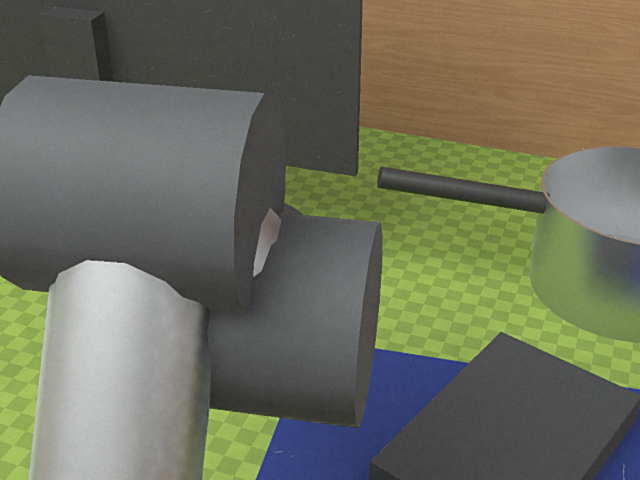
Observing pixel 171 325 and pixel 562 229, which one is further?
pixel 562 229

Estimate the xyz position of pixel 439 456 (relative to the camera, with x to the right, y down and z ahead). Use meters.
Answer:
(0.095, 0.172, 0.699)

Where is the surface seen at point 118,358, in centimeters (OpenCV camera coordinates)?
(-8.6, 5.1, 37.7)

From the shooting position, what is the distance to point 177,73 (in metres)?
0.850

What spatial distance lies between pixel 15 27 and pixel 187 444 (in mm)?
622

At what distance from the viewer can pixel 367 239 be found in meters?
0.416

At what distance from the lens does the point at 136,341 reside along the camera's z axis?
379 mm

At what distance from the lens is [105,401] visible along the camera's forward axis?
0.377m

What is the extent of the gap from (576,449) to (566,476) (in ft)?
0.103

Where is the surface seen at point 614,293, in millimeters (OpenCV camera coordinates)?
(281, 51, 839)

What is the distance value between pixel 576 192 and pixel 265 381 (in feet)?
2.180

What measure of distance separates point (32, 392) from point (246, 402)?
1.479ft

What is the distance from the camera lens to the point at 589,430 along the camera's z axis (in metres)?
0.722

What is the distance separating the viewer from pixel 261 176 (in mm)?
401

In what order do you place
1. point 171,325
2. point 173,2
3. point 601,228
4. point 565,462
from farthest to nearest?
1. point 601,228
2. point 173,2
3. point 565,462
4. point 171,325

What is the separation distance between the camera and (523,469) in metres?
0.688

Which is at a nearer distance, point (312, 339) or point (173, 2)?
point (312, 339)

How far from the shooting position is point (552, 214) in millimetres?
862

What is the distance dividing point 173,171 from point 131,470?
0.130 m

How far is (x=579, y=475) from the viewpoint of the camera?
68.2 cm

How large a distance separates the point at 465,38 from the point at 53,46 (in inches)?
21.17

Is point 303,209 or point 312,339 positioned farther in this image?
point 303,209

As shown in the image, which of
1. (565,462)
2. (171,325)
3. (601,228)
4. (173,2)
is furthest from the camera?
(601,228)
